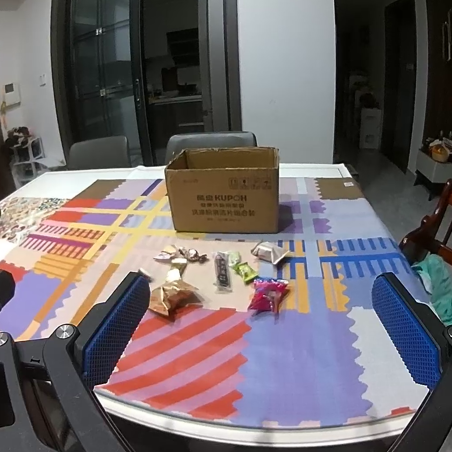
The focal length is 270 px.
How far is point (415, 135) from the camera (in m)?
2.507
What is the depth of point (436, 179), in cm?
207.7
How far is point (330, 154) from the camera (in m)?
1.736
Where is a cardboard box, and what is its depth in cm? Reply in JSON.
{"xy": [217, 189], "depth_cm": 53.5}
